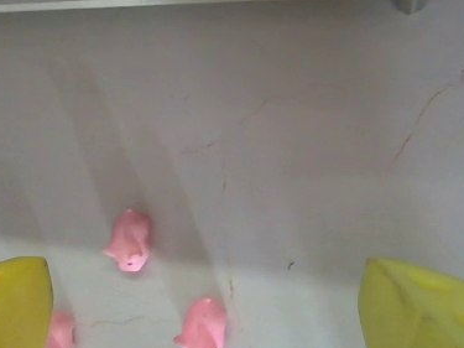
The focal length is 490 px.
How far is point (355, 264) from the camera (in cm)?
33.8
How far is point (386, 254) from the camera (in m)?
0.333
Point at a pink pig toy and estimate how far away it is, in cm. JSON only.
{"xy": [203, 337], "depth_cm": 33.9}
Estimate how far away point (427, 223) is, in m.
0.328
